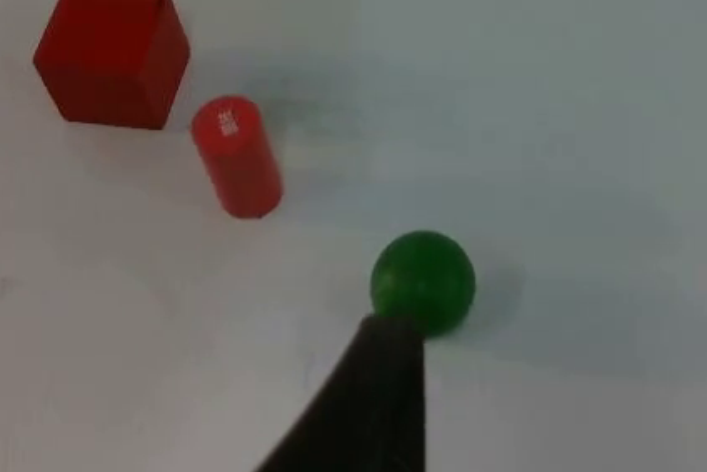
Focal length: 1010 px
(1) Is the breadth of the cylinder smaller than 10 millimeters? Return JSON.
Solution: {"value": false}
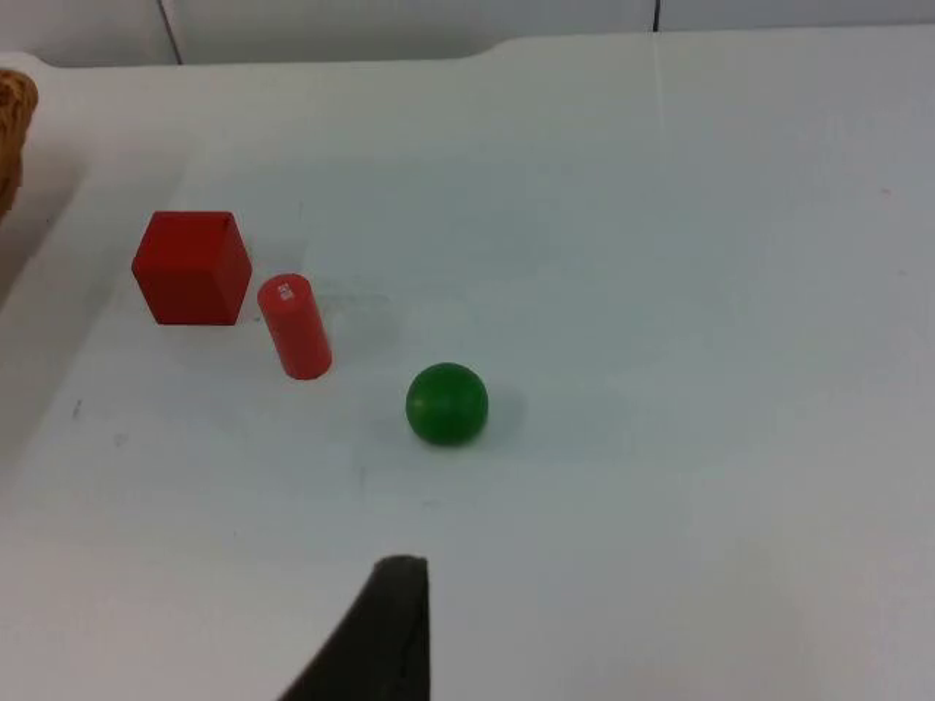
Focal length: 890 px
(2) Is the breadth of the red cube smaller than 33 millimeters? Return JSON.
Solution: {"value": false}
